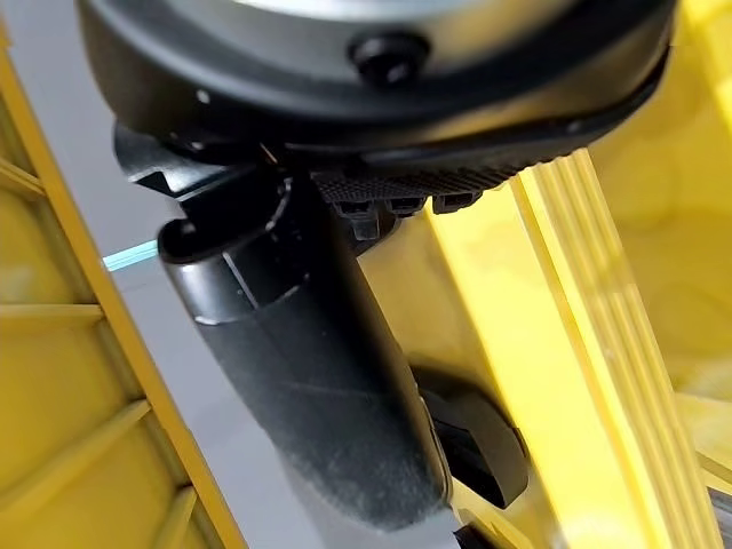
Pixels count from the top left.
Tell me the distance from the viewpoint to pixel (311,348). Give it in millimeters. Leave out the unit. 70
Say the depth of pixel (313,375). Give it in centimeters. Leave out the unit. 7.1
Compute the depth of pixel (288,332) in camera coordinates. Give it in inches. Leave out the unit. 2.6
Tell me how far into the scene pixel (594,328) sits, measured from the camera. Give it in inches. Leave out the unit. 8.5
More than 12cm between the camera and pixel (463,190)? No
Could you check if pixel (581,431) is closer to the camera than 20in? Yes
